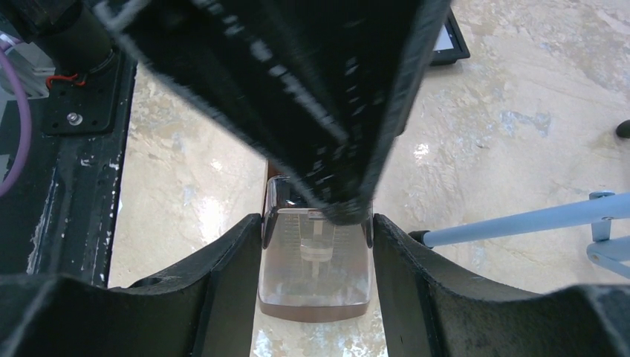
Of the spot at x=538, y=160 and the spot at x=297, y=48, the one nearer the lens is the spot at x=297, y=48.
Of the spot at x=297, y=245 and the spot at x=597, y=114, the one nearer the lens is the spot at x=297, y=245.
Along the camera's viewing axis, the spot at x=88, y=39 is 331 millimetres out.
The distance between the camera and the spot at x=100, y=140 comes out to 339 millimetres.
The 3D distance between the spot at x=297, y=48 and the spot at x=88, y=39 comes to 377 millimetres.
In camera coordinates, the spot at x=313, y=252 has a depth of 137 millimetres.
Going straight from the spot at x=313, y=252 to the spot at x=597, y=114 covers 401 millimetres.
